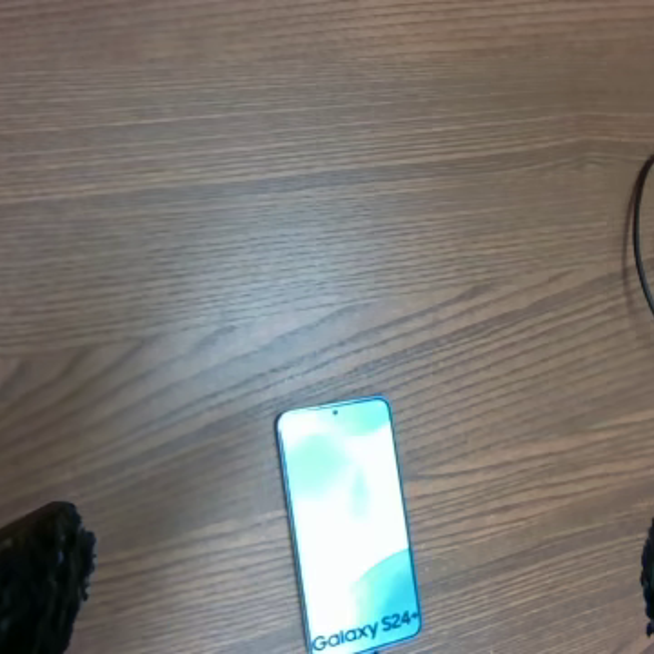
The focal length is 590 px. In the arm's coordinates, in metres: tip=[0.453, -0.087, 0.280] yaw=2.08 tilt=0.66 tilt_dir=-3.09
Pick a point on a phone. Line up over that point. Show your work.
Phone: at (335, 436)
Where the gripper would land: (223, 436)
Error right in the image ≈ 0.068 m
Error up in the image ≈ 0.000 m
Image right, in the arm's axes = (cos(yaw), sin(yaw)) = (cos(2.08), sin(2.08)) = (-0.487, 0.873)
Image up, in the arm's axes = (-sin(yaw), cos(yaw)) = (-0.873, -0.487)
Move = error right × image right + error up × image up = 0.068 × (-0.487, 0.873) + 0.000 × (-0.873, -0.487) = (-0.033, 0.059) m
Target = tip + move = (0.453, -0.087) + (-0.033, 0.059) = (0.420, -0.028) m
Length of the move = √((-0.033)² + 0.059²) = 0.068 m
Lined up before moving (within 0.02 m)? 0.068 ≥ 0.02, so no
